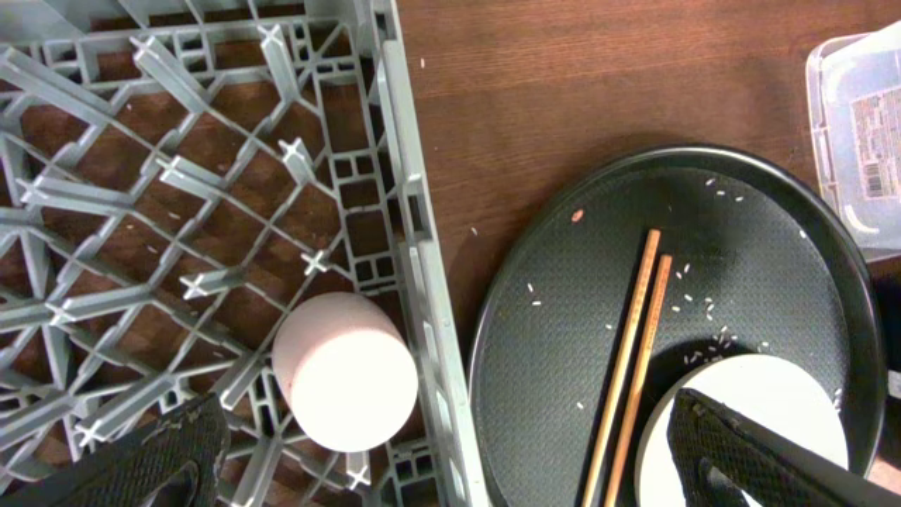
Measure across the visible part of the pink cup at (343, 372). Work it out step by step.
Physical size ≈ 5.7 cm
Edges: (288, 404), (401, 339)
Size in pixels = √((401 - 288)² + (404 - 339)²) = 130 px
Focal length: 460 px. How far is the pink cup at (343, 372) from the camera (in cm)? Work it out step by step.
Distance from the camera = focal length · physical size / size in pixels = 460 · 5.7 / 130 = 20.2 cm
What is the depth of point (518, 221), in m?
0.332
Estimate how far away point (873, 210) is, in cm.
35.4
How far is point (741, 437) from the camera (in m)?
0.073
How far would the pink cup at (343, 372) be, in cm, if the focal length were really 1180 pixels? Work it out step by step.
Distance from the camera = focal length · physical size / size in pixels = 1180 · 5.7 / 130 = 51.7 cm
